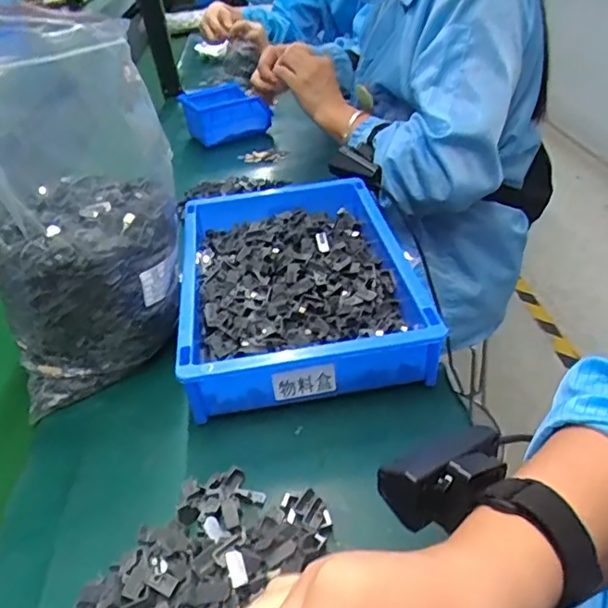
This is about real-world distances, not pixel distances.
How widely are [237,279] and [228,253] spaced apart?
2.70 inches

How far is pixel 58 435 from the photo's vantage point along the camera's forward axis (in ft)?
1.627

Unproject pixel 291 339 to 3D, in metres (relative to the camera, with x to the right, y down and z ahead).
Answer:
(-0.011, 0.030, 0.499)

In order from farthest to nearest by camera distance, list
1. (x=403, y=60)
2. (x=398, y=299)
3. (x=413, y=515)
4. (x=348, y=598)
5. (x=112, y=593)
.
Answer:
(x=403, y=60), (x=398, y=299), (x=112, y=593), (x=413, y=515), (x=348, y=598)

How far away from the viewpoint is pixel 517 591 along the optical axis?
8.85 inches

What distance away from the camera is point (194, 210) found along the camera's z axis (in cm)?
66.3

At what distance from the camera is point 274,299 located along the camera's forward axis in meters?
0.535

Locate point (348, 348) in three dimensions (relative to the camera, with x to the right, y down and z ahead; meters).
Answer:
(0.034, 0.034, 0.438)

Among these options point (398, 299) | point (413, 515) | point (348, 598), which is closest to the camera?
point (348, 598)

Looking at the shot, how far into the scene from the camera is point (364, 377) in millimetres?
468

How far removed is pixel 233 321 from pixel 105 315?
0.358 ft

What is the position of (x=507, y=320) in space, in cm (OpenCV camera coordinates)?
(57.2, 4.7, 161.8)

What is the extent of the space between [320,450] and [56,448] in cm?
22.2

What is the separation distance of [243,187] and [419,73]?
28.6cm

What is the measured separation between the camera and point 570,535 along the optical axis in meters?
0.252

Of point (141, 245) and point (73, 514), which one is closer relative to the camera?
point (73, 514)

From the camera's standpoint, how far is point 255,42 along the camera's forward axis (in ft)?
4.017

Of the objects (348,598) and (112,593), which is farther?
(112,593)

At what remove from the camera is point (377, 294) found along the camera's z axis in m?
0.537

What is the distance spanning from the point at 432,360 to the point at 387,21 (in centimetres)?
53.3

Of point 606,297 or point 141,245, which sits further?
point 606,297

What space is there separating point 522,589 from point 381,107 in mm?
673

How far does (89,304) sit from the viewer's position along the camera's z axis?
1.519 feet
